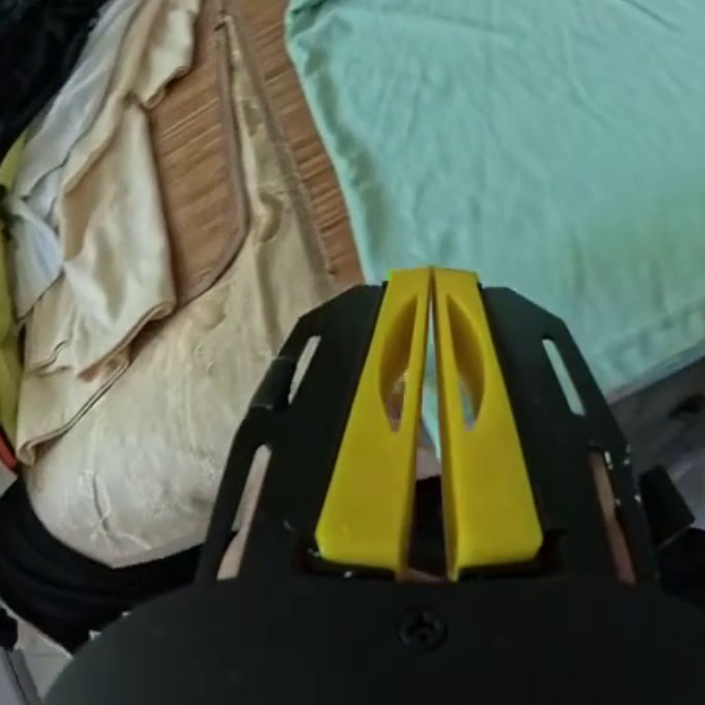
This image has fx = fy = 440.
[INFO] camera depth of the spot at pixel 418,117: 337 millimeters
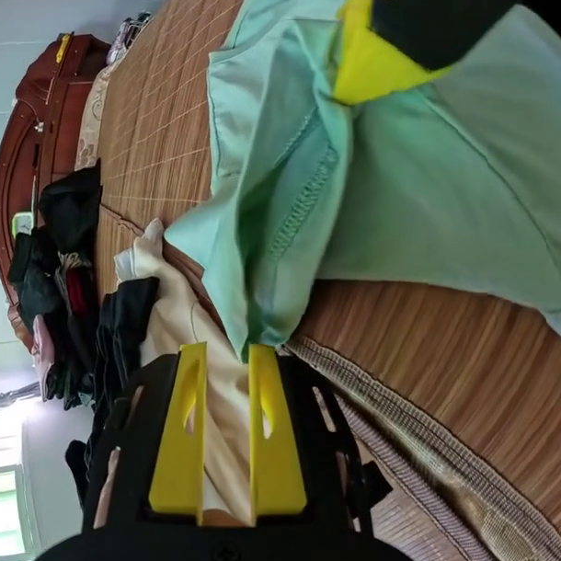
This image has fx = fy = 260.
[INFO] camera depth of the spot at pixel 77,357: 782 millimeters
